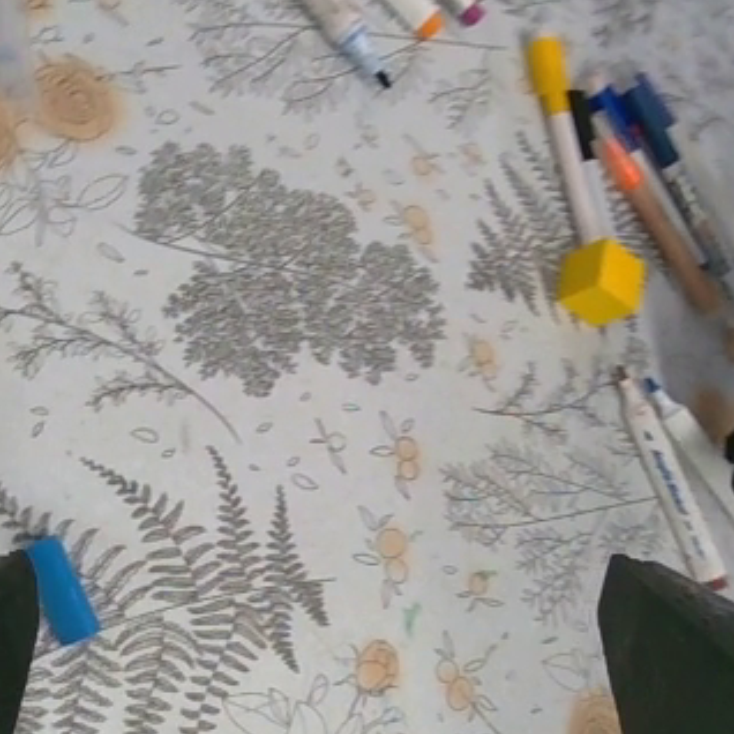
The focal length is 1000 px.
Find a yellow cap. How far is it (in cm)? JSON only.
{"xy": [543, 49], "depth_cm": 44.9}
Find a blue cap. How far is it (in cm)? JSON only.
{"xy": [75, 631], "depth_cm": 27.8}
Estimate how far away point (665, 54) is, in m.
0.527
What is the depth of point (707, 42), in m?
0.555
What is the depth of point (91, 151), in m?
0.319
